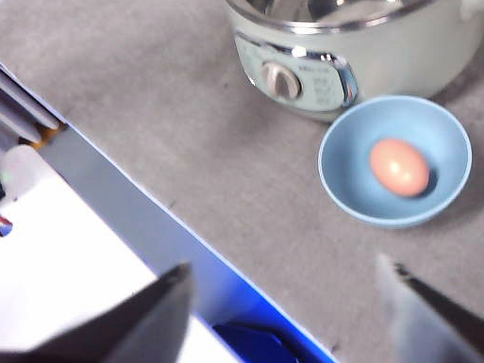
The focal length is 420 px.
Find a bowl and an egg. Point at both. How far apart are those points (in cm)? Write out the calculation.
Bowl: at (417, 121), depth: about 37.3 cm
Egg: at (400, 168), depth: about 35.5 cm
Offset in the image plane: about 4.7 cm
Depth offset = 37.3 - 35.5 = 1.8 cm
Total distance = sqrt(offset in the image plane^2 + depth offset^2) = sqrt(4.7^2 + 1.8^2) = 5.0 cm
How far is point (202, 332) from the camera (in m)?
0.370
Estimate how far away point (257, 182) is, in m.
0.428
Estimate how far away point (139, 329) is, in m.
0.090
